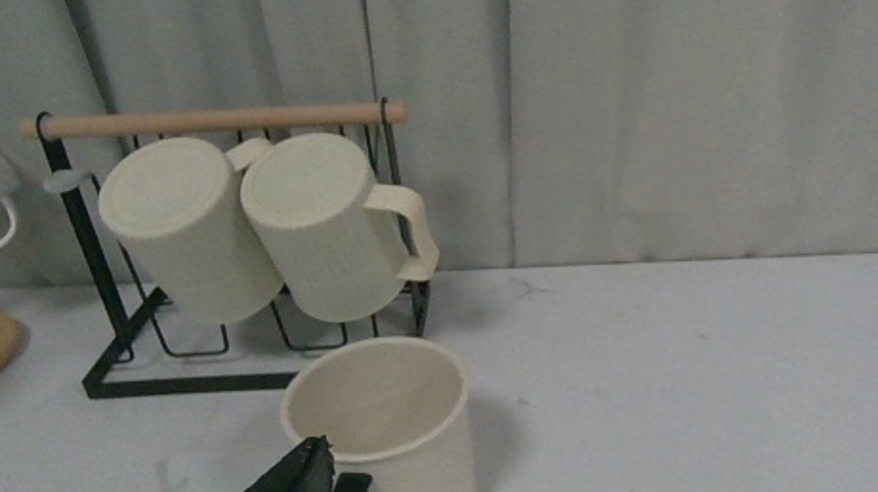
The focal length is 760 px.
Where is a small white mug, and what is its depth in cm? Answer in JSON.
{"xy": [170, 199], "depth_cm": 42.7}
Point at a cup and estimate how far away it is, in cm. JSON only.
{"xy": [382, 395], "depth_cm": 43.5}
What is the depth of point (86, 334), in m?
0.588
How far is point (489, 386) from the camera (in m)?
0.520
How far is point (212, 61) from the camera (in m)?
0.524
